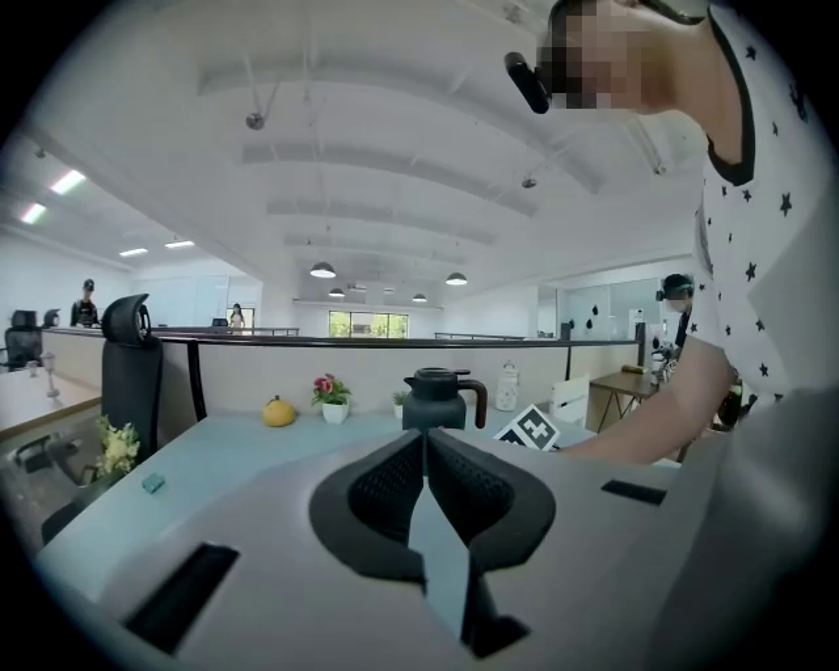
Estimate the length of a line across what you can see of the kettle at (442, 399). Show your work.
True size ≈ 17.6 cm
Opposite edges: (405, 399), (487, 399)
Apparent size = 487 − 405 = 82 px
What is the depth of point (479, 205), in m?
3.486
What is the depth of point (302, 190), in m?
2.905
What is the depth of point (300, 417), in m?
0.575
